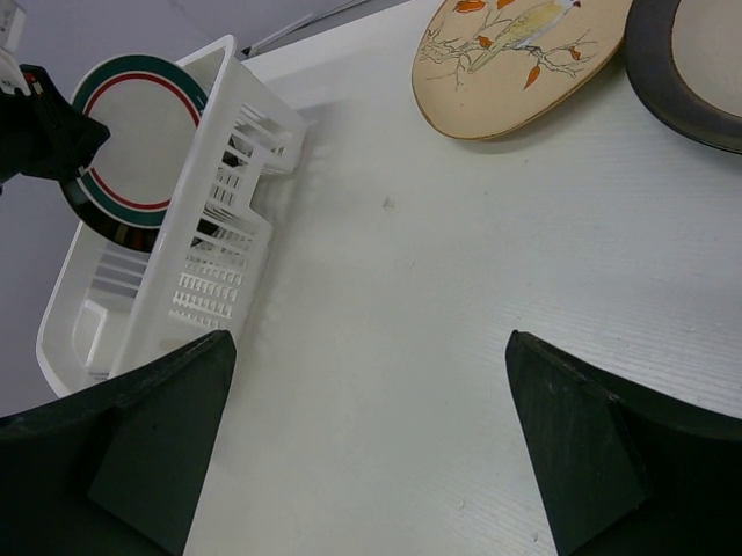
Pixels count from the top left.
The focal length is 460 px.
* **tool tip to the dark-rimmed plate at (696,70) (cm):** 29
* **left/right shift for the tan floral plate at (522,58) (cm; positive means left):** -13
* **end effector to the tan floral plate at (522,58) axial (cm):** 31
